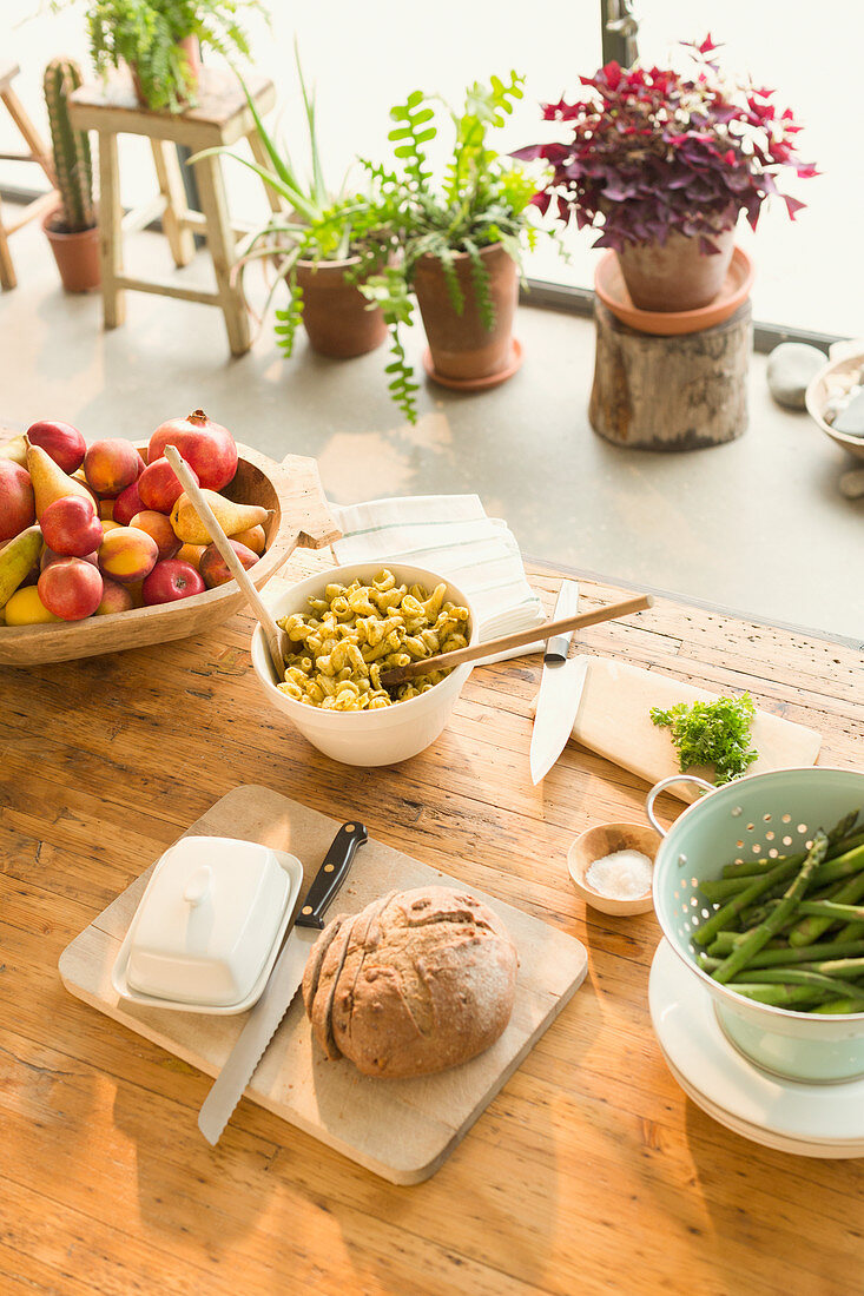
Width-wise, the pasta in bowl at 358,655 comes in at 0.18 m.
Measured from the camera, the white cloth napkin is 1.61 m away.
Looking at the crusty bread and the pasta in bowl at 358,655, what sits nearer the lens is the crusty bread.
The depth at the white ceramic bowl at 378,722 is 1.33 m.
